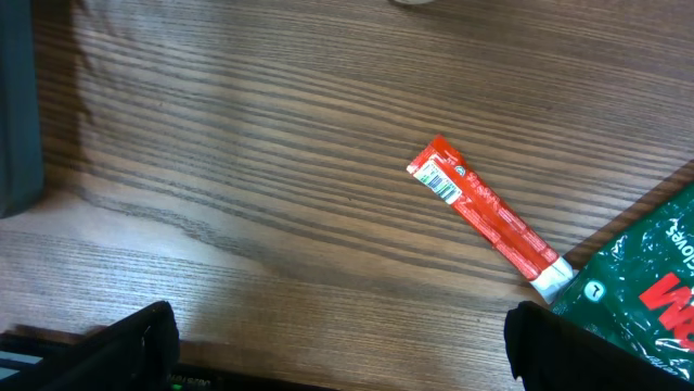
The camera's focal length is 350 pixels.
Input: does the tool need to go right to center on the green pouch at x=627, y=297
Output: Yes
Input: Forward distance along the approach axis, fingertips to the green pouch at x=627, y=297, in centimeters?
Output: 12.1 cm
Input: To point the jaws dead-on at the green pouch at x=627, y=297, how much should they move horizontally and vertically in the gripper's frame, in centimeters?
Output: Right: 20.0 cm / down: 10.1 cm
